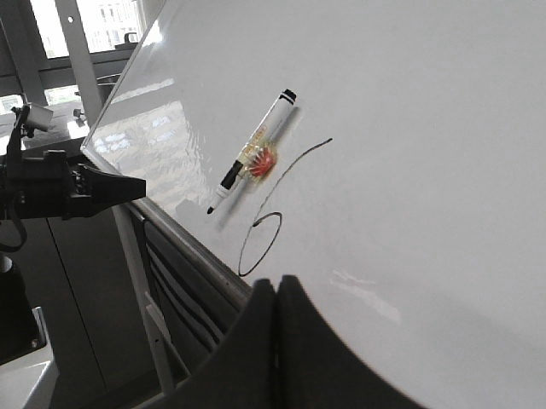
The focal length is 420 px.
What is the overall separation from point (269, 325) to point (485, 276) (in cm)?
18.4

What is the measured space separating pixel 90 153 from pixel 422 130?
0.713m

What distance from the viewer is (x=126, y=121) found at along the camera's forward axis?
2.458ft

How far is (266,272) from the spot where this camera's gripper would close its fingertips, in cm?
23.5

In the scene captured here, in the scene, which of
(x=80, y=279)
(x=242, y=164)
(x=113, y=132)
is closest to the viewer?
(x=242, y=164)

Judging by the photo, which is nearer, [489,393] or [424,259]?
[489,393]

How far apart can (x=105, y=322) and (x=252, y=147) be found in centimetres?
95.6

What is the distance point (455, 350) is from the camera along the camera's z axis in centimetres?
22.5

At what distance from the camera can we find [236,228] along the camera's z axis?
40.0 cm

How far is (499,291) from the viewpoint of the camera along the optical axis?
0.221 meters

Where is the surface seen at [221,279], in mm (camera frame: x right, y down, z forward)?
(-50, 76, 378)

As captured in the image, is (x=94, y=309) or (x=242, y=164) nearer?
(x=242, y=164)

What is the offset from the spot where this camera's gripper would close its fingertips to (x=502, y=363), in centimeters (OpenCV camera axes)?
(11.1, 5.1, 9.1)

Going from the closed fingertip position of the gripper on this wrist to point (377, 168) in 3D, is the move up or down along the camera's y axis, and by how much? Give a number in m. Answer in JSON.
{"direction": "up", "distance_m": 0.052}

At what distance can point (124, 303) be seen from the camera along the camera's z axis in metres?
1.161

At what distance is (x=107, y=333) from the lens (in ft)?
3.794

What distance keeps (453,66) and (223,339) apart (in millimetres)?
280

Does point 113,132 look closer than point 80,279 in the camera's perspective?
Yes

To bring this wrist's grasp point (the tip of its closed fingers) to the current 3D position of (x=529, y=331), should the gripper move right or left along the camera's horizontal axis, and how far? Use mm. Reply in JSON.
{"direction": "right", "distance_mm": 123}

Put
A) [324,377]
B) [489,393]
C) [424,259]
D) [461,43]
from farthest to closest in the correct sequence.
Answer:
[461,43] > [424,259] > [489,393] > [324,377]

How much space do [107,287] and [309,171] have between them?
93.9 cm

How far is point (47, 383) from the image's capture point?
1.432ft

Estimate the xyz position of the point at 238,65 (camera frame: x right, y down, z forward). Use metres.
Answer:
(-0.047, -0.163, 0.521)

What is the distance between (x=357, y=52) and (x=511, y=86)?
14.7 cm

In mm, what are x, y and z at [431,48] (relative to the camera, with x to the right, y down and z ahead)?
(116, -111, 315)

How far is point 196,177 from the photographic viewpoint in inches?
19.52

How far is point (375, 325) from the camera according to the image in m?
0.266
